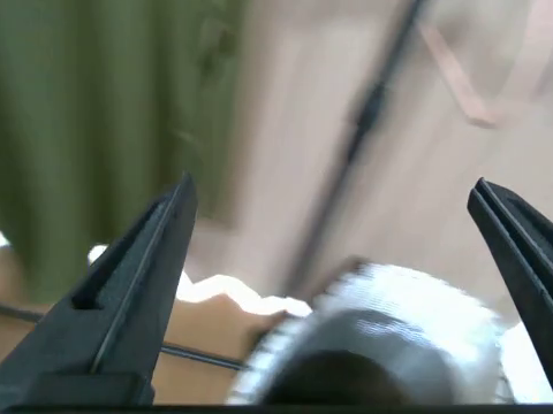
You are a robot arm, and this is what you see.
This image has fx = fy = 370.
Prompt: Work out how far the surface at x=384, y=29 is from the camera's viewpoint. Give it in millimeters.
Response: Roughly 595 mm

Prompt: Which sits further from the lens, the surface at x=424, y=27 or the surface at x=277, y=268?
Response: The surface at x=277, y=268

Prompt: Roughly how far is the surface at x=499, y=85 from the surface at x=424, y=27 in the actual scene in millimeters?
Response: Roughly 189 mm

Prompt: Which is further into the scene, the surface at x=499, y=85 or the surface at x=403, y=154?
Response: The surface at x=403, y=154

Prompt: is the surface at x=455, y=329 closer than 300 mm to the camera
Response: No

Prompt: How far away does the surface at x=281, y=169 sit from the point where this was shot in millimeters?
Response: Roughly 814 mm

